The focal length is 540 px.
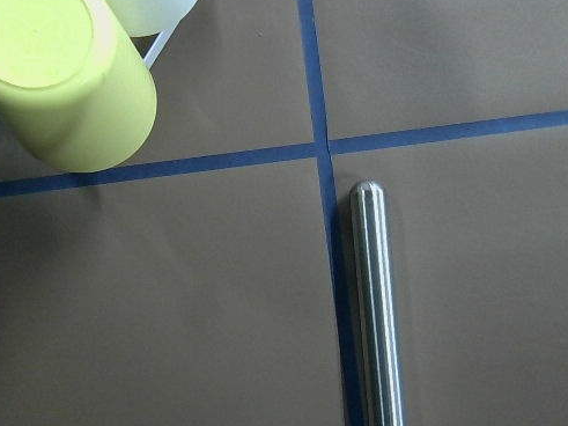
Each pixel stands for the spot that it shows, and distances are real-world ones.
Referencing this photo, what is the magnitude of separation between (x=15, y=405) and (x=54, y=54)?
0.258 metres

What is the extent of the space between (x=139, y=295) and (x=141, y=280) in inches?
0.40

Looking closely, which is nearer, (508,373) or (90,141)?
(90,141)

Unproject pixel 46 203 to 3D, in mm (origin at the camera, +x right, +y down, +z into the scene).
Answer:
(-156, -6, 354)

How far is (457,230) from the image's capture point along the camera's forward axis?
13.95 inches

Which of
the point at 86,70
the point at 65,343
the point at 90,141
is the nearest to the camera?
the point at 86,70

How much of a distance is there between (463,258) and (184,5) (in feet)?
0.752

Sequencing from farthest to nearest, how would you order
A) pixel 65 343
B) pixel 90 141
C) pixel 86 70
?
pixel 65 343, pixel 90 141, pixel 86 70

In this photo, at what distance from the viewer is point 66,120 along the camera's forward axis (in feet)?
0.709

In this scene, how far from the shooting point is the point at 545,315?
0.353 meters

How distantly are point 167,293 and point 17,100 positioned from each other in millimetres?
182

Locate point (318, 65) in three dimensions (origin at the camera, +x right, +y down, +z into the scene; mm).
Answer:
(23, -96, 355)

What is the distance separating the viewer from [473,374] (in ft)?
1.158

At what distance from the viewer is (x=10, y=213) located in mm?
354

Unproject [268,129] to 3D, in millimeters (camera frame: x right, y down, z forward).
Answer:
(-10, -55, 355)

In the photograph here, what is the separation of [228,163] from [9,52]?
171mm

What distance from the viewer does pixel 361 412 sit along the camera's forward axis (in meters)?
0.352

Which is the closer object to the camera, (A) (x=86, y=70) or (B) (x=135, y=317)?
(A) (x=86, y=70)

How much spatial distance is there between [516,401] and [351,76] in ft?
0.789

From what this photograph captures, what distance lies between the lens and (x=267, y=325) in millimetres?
353

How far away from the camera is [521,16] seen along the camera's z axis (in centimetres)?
35.6

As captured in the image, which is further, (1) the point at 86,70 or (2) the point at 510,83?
(2) the point at 510,83

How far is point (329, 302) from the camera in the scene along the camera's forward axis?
0.354 meters
